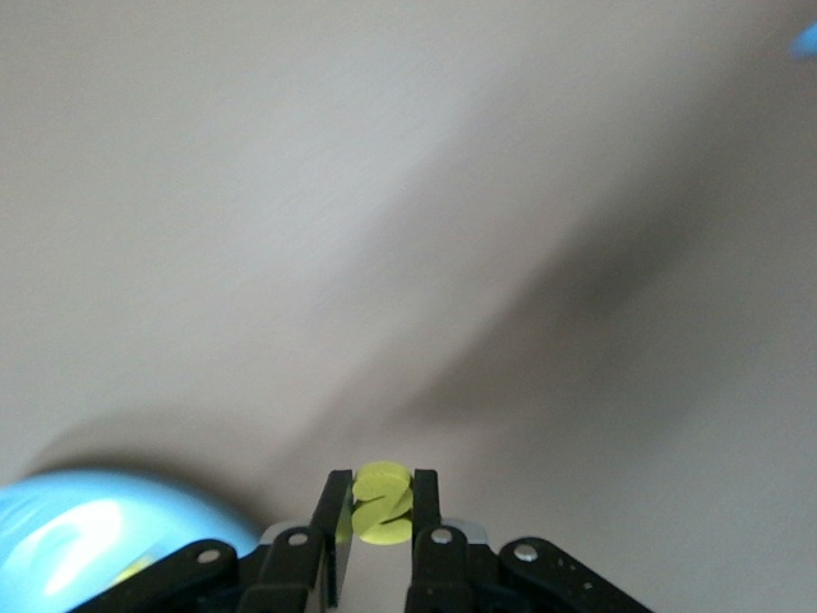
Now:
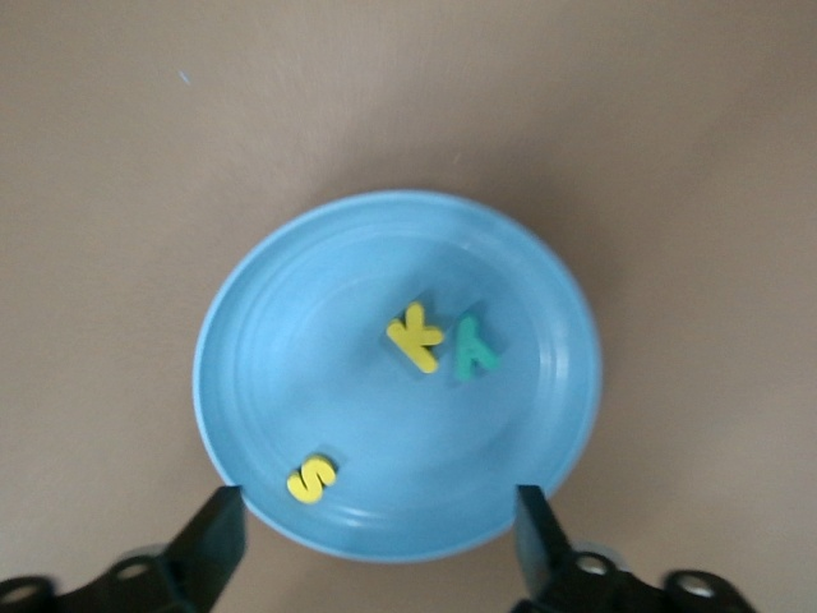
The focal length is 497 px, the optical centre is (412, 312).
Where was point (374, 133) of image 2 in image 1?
[111, 388]
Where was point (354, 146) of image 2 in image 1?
[93, 398]
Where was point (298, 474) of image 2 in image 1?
out of view
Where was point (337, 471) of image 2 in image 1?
out of view
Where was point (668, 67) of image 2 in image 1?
[407, 343]
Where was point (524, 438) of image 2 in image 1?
out of view
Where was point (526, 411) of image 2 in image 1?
out of view
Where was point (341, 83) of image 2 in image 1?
[77, 343]
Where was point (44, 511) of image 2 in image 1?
out of view
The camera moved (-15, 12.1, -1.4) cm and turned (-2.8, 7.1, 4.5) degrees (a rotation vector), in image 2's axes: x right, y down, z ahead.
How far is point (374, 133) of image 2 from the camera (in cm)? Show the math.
Match in image 1: (111, 388)
Lens distortion: small
Without the rotation = (111, 388) rotated by (2.8, -7.1, -4.5) degrees = (29, 397)
Shift in x = 29 - 374 = -345 px
Pixels from centre = 29 - 412 = -383 px
Depth = (focal length * move right - pixels from centre * move ahead) / shift = (497 * (-15) - (-383) * (-1.4)) / (-345) = (-7455 - 536.2) / (-345) = -7991.2 / (-345) = 23.2 cm
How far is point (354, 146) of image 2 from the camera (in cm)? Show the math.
Match in image 1: (93, 398)
Lens distortion: small
Without the rotation = (93, 398) rotated by (2.8, -7.1, -4.5) degrees = (9, 409)
Shift in x = 9 - 354 = -345 px
Pixels from centre = 9 - 412 = -403 px
Depth = (focal length * move right - pixels from centre * move ahead) / shift = (497 * (-15) - (-403) * (-1.4)) / (-345) = (-7455 - 564.2) / (-345) = -8019.2 / (-345) = 23.2 cm
